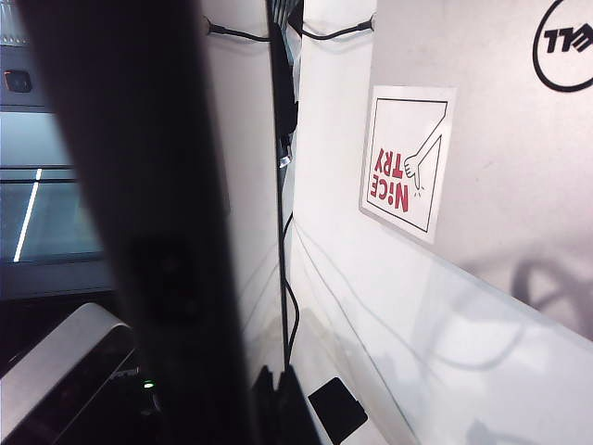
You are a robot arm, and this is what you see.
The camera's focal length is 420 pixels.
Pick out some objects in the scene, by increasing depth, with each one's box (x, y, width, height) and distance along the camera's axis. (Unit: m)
- black cable: [297, 15, 77, 26], 0.333 m
- black square object: [309, 377, 59, 68], 0.438 m

